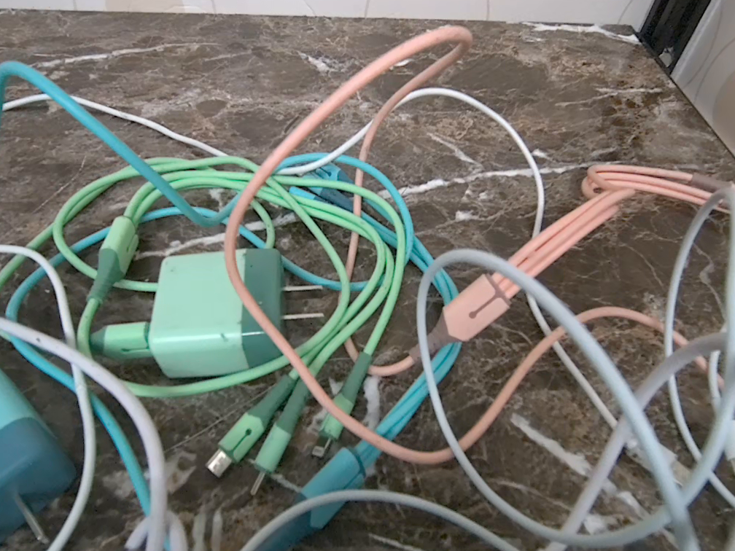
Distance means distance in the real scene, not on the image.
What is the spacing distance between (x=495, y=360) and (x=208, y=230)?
0.140 meters

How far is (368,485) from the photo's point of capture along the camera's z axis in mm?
164

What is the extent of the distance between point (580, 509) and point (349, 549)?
0.072m

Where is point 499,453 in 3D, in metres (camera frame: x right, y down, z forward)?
(0.047, 0.060, 0.173)

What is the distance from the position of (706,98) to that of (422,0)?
24.5cm

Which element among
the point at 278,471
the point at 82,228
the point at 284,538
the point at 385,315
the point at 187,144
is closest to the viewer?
the point at 284,538

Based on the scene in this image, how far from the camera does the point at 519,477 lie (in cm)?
16.9

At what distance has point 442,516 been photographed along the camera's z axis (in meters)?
0.148

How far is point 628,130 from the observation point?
302mm

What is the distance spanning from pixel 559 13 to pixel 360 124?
249mm

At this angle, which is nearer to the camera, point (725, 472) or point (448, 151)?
point (725, 472)

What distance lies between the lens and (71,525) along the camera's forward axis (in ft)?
0.468

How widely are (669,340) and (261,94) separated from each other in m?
0.251

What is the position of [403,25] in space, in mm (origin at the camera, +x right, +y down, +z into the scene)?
(27, -172, 367)

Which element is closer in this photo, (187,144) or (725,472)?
(725,472)

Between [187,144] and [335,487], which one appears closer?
[335,487]

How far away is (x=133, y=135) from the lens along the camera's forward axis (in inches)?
10.66

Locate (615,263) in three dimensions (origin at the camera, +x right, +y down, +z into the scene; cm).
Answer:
(11.9, -0.5, 23.3)

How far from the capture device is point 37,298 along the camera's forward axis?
0.203 metres

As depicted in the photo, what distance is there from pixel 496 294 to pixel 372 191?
102 mm

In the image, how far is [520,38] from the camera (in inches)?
14.39

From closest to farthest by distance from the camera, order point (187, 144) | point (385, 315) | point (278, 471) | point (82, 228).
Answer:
point (278, 471)
point (385, 315)
point (82, 228)
point (187, 144)

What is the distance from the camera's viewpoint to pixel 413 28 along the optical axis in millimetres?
364
